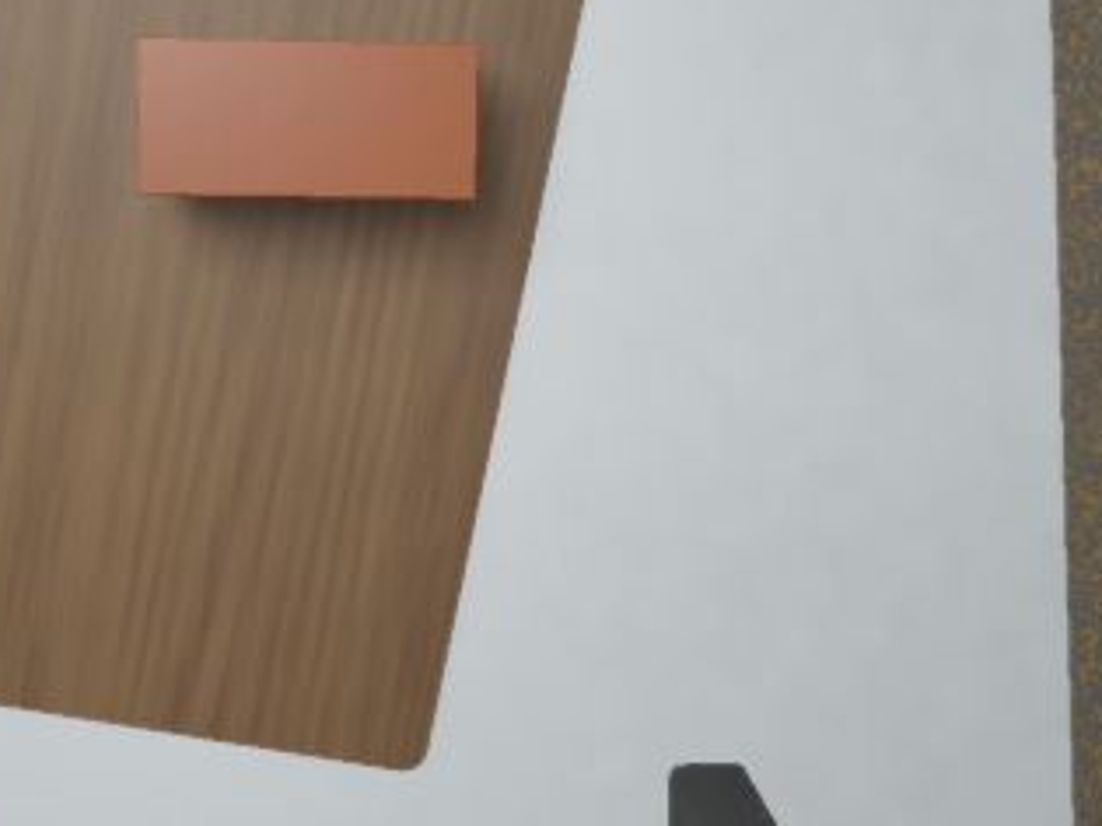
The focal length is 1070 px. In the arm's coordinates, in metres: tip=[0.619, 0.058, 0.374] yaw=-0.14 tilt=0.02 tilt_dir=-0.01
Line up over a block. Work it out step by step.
Block: at (306, 117)
Where the gripper would land: (363, 364)
Gap right in the image: about -0.016 m
Gap up in the image: about 0.090 m
Image right, in the arm's axes = (cos(yaw), sin(yaw)) = (cos(-0.14), sin(-0.14)) = (0.990, -0.140)
Image up, in the arm's axes = (-sin(yaw), cos(yaw)) = (0.140, 0.990)
Move = gap right * image right + gap up * image up = -0.016 * (0.990, -0.140) + 0.090 * (0.140, 0.990) = (-0.003, 0.091) m
New position = tip + move = (0.619, 0.058) + (-0.003, 0.091) = (0.616, 0.149) m
Length of the move = sqrt((-0.003)^2 + 0.091^2) = 0.091 m
Already lined up (within 0.02 m)? 0.091 >= 0.02, so no
